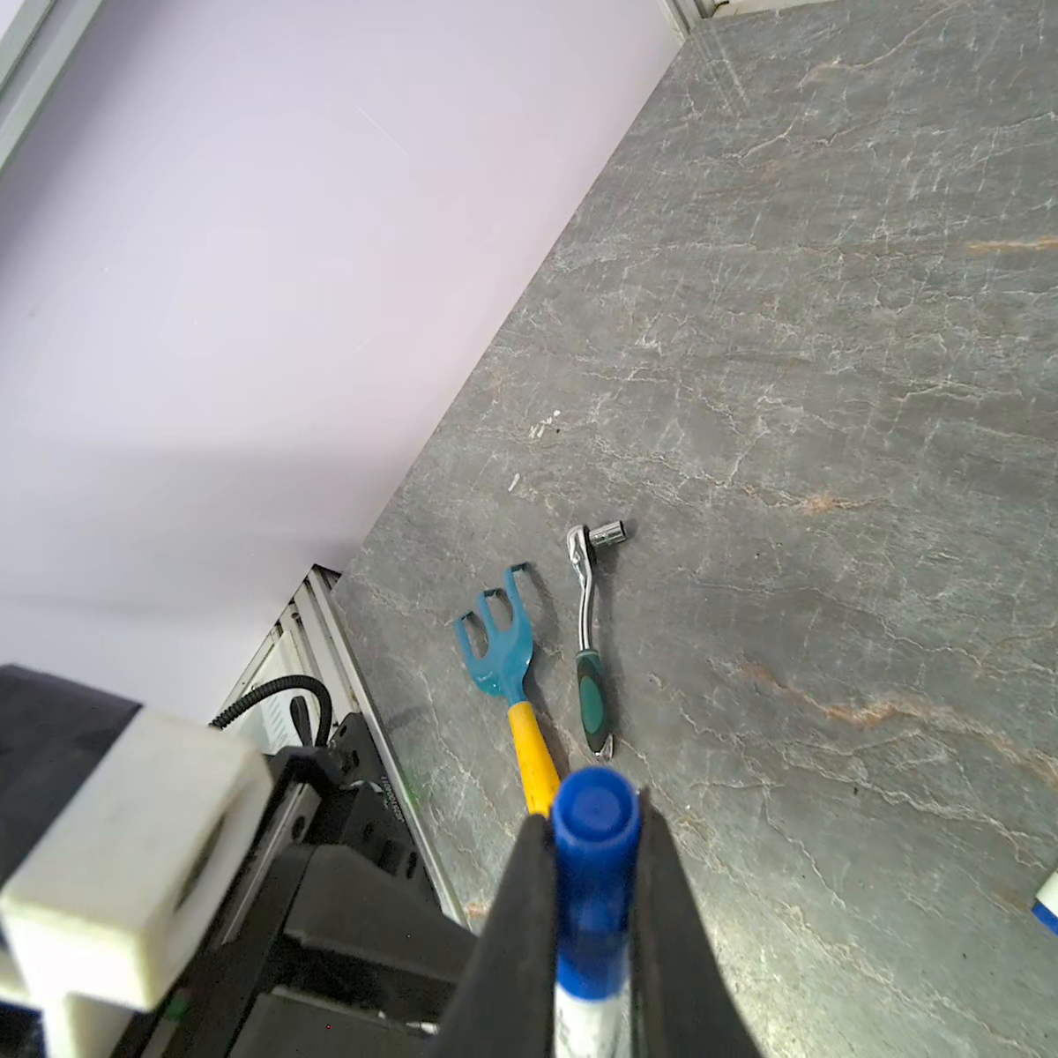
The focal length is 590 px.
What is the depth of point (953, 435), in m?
0.318
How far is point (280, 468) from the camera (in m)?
0.618
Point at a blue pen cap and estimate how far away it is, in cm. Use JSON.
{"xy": [599, 817], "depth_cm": 8.3}
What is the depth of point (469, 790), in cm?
43.4
